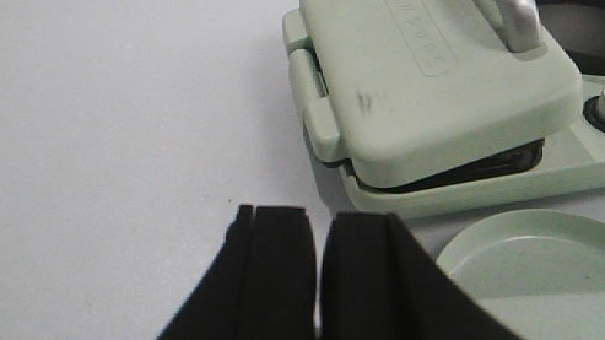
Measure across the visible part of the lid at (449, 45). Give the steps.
Real size ≈ 18.7 cm
Edges: (297, 97), (536, 16)
Apparent size = √((536 - 297)² + (97 - 16)²) = 252 px
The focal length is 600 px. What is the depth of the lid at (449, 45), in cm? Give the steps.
Depth = focal length × real size / apparent size = 600 × 18.7 / 252 = 44.5 cm
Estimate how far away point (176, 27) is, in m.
0.694
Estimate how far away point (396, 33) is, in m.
0.468
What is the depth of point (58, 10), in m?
0.727
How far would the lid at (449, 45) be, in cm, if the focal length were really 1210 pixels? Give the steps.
Depth = focal length × real size / apparent size = 1210 × 18.7 / 252 = 89.8 cm
